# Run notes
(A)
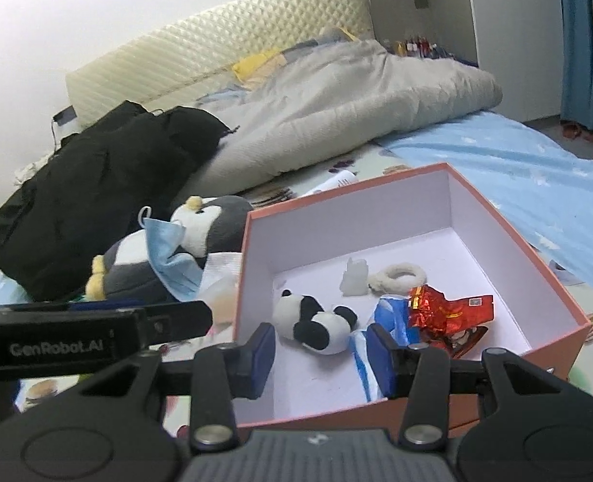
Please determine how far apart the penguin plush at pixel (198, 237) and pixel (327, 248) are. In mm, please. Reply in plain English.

Around 208 millimeters.

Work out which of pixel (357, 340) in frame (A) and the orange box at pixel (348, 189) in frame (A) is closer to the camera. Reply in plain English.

Pretty sure it's pixel (357, 340) in frame (A).

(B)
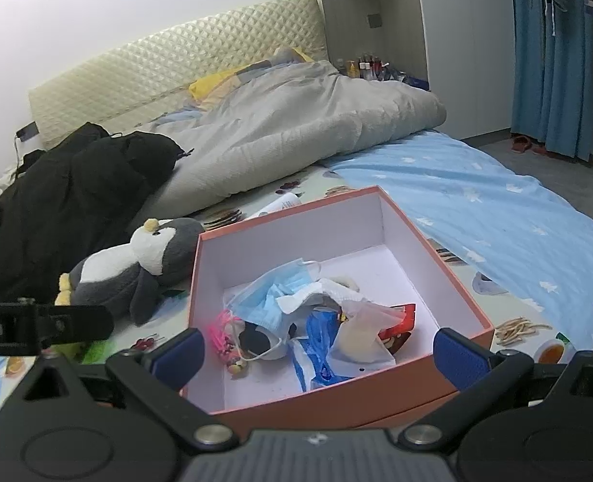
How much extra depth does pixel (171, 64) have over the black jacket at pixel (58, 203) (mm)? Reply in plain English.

1048 millimeters behind.

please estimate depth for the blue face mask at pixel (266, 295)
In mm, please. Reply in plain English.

Somewhere near 513 millimeters.

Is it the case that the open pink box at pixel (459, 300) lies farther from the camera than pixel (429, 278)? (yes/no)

No.

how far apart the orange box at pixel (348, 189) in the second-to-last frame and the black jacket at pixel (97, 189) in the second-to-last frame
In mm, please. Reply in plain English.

About 554 millimeters, straight-line.

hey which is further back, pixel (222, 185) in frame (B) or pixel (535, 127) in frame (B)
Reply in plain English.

I'd go with pixel (535, 127) in frame (B).

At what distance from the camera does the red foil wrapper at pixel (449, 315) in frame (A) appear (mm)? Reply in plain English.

The camera is 366 millimeters from the red foil wrapper at pixel (449, 315) in frame (A).

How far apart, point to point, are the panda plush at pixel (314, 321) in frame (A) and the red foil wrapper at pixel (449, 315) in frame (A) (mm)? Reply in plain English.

I get 151 millimeters.

